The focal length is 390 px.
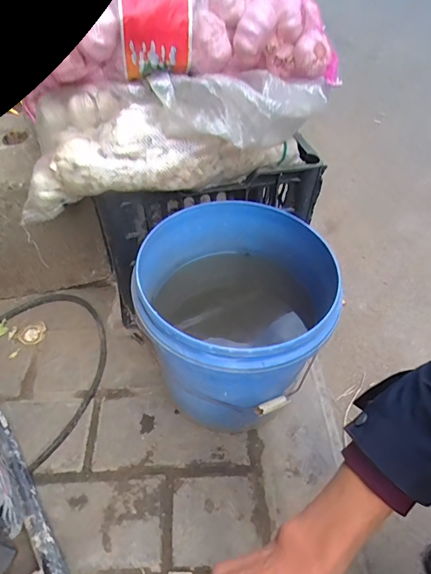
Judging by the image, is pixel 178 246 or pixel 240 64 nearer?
pixel 240 64

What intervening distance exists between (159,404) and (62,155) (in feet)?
1.335

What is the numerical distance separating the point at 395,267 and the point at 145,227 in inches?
32.36

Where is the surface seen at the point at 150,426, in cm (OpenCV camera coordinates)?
(-10.4, 22.4, 63.0)

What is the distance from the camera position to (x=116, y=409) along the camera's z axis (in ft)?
2.115

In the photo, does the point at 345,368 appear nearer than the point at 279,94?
No

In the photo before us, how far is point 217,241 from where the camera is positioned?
0.633m

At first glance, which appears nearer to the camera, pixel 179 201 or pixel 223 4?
pixel 223 4

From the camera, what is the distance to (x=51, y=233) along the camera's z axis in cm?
72.4

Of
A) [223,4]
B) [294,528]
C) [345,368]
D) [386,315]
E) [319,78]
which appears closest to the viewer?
[294,528]

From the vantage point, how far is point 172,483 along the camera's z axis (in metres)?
0.571

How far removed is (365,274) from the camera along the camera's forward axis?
1112 millimetres

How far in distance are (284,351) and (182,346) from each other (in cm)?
11.1

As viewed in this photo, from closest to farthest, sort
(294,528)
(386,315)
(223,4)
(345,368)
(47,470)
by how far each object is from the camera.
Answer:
(294,528) < (223,4) < (47,470) < (345,368) < (386,315)

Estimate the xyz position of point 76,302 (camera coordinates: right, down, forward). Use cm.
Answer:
(-28.3, 3.1, 79.9)

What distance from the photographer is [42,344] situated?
0.733 metres

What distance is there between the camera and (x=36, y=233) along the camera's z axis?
0.715m

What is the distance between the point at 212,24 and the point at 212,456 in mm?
583

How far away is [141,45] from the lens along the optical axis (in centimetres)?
45.3

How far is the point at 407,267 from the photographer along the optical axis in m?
1.137

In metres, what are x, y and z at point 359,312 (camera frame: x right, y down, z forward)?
(0.375, 0.066, 1.024)

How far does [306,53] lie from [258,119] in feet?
0.401

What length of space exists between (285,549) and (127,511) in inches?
11.42
